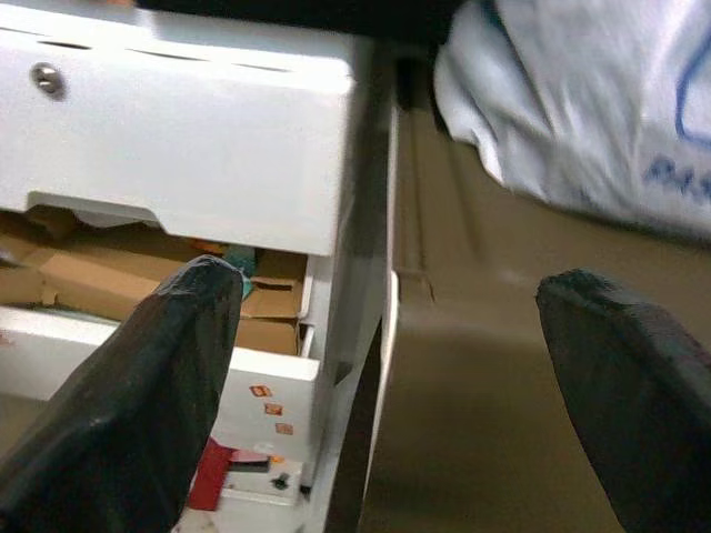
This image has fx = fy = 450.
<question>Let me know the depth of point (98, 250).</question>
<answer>The depth is 493 millimeters.</answer>
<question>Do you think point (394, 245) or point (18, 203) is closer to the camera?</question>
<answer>Going with point (394, 245).</answer>
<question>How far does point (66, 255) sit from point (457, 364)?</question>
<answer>Roughly 465 millimeters in a straight line.</answer>
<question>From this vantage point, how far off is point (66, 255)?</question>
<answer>Depth: 478 millimeters.</answer>
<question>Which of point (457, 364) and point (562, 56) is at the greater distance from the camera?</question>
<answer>Farther: point (562, 56)</answer>
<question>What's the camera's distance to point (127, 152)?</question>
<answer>Maybe 330 millimeters.</answer>
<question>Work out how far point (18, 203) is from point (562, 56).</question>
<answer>It's about 423 millimeters.</answer>
